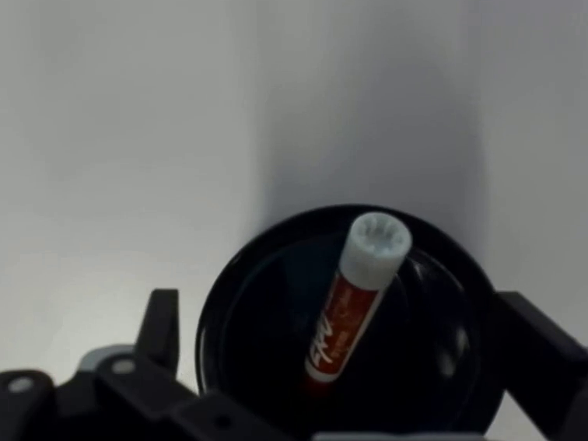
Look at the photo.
camera depth of the marker near (x=355, y=298): 187mm.
depth to point (x=470, y=86): 284mm.
closer to viewer point (x=150, y=262) vs point (x=170, y=316): Point (x=170, y=316).
